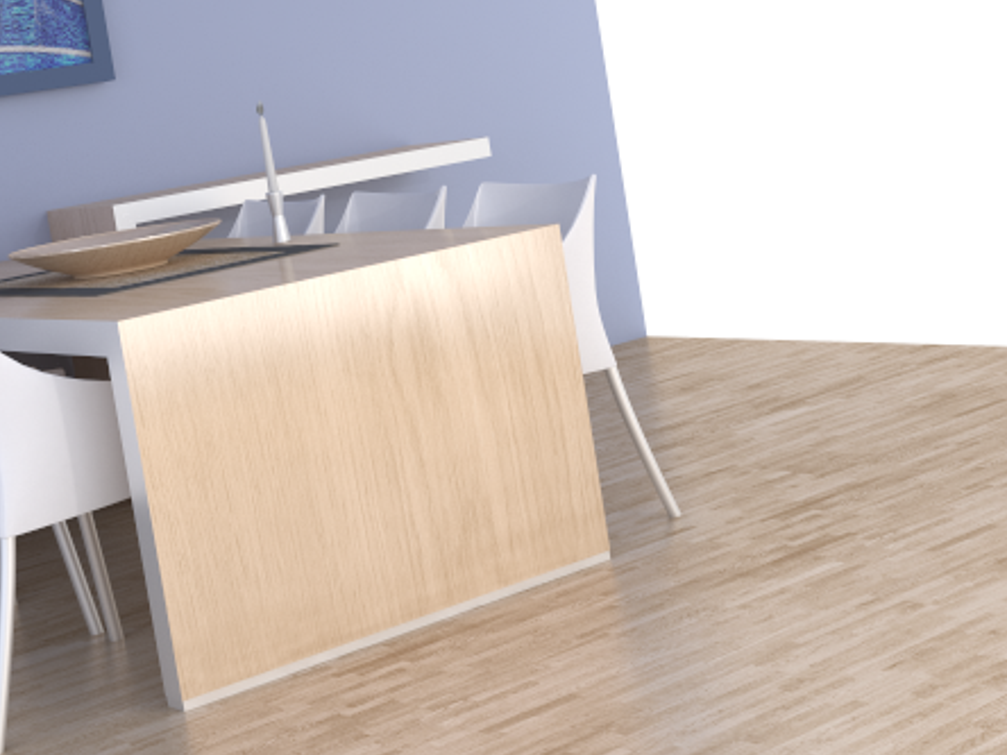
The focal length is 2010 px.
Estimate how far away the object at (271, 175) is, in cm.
488.1
